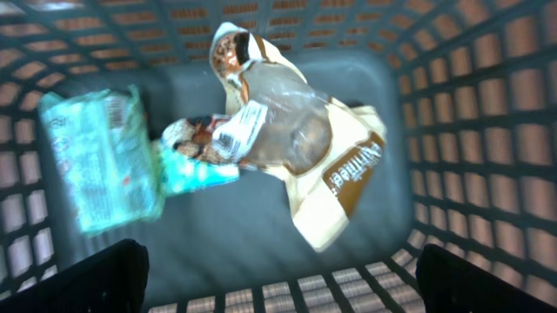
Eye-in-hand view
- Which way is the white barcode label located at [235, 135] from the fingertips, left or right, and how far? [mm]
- 34 millimetres left
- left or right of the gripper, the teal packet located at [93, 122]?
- left
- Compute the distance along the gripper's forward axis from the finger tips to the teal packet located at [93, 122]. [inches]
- 5.9 inches
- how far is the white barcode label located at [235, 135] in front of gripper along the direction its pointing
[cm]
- 13.5 centimetres
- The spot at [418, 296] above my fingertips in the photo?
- no
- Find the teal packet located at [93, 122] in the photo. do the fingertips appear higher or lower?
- lower
